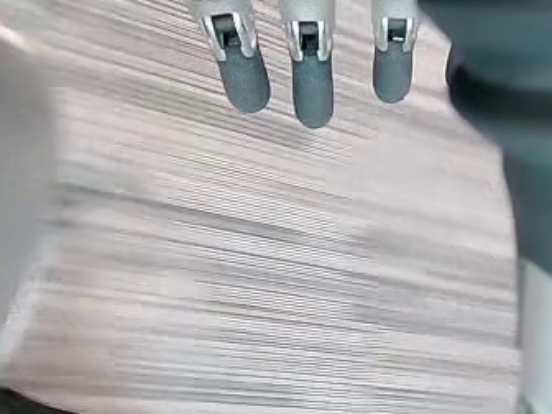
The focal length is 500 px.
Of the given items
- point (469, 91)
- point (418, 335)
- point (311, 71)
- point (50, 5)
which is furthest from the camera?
point (418, 335)

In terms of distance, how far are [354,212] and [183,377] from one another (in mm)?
265

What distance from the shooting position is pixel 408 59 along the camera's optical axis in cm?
16.7

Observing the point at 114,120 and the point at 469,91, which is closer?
the point at 469,91

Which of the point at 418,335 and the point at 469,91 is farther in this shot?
the point at 418,335

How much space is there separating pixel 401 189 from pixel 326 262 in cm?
13.8

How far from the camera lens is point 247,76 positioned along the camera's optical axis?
0.563ft

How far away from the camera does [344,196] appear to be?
601mm

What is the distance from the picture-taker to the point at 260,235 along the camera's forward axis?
570mm

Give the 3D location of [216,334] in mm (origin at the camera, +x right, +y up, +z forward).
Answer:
(-63, -138, 560)

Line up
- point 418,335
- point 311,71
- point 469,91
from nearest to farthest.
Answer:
1. point 469,91
2. point 311,71
3. point 418,335

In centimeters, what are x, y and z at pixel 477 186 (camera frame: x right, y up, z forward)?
(28.2, 2.9, 66.2)

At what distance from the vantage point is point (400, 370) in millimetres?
635

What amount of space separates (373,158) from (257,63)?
1.517 feet

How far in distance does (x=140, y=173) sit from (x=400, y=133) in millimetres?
319

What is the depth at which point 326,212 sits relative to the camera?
595 mm

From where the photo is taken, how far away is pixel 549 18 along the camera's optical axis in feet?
0.151

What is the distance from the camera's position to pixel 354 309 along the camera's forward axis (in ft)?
2.007

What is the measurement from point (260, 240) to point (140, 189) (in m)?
0.140

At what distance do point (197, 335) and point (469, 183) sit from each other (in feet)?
1.322

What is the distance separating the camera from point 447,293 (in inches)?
25.67

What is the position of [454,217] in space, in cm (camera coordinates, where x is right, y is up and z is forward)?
(24.4, -1.4, 65.1)

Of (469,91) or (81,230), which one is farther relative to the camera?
(81,230)
